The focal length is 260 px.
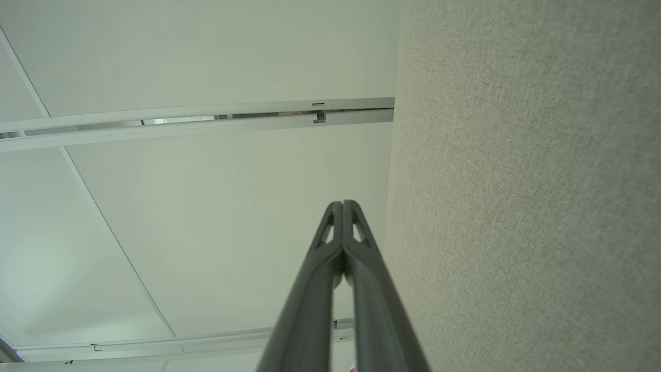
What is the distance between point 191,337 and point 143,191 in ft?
2.63

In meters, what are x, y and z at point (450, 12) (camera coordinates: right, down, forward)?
(0.110, -0.160, 0.237)

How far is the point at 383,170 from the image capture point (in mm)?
899

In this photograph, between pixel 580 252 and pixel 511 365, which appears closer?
pixel 580 252

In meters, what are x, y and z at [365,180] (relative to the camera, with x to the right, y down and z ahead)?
(0.124, -0.018, 0.913)

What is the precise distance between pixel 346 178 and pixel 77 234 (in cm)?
96.8

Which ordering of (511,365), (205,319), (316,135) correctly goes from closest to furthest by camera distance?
(511,365) < (316,135) < (205,319)

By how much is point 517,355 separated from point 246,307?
119.4cm

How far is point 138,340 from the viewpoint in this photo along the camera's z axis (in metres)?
1.21

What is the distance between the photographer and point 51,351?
3.868 feet

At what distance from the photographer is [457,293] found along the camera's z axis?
24.7 centimetres

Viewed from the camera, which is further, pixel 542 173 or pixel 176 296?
pixel 176 296

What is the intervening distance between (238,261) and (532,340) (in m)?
1.03

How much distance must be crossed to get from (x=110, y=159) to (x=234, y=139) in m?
0.39

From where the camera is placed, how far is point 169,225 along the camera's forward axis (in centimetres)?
93.5

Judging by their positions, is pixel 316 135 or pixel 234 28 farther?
pixel 316 135

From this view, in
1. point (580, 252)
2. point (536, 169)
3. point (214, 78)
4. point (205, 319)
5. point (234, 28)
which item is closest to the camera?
point (580, 252)

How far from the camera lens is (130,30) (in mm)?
647

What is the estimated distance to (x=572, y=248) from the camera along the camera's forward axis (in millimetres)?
137

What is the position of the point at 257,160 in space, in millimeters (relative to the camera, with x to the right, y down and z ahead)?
(-234, -81, 849)

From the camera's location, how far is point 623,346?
0.12 m

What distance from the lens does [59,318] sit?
3.608ft

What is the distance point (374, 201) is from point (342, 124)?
310mm
